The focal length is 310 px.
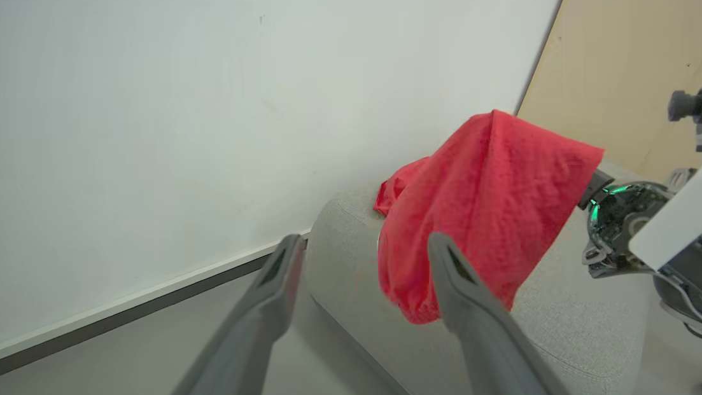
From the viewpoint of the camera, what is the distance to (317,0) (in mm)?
648

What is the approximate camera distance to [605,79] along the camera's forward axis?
117.9 centimetres

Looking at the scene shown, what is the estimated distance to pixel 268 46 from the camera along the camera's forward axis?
2.037 ft

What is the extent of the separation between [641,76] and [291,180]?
131.1 centimetres

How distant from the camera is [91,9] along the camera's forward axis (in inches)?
16.85

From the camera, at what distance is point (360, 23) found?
74.4cm

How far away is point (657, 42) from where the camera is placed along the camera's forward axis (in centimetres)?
100.0

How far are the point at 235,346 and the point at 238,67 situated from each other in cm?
62.6

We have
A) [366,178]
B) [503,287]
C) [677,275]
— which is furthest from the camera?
[366,178]

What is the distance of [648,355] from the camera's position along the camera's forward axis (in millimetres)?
756

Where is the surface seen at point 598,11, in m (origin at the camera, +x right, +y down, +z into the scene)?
(0.939, -0.711, 1.150)

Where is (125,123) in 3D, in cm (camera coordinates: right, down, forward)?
(-36.5, -12.0, 50.8)

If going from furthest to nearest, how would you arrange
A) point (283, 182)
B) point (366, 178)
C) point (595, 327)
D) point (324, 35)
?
point (366, 178)
point (283, 182)
point (324, 35)
point (595, 327)

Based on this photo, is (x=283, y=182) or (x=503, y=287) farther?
(x=283, y=182)

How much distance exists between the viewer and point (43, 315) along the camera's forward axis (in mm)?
527

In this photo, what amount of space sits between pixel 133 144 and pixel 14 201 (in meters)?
0.184

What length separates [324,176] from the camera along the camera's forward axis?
2.878 ft

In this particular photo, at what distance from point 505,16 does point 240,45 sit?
1.051 m

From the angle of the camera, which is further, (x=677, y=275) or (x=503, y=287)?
(x=503, y=287)

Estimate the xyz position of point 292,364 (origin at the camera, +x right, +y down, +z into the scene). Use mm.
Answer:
(-126, 361, 645)

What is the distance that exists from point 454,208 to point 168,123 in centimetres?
53.2

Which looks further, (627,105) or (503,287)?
(627,105)

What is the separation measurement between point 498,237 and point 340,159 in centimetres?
70.6
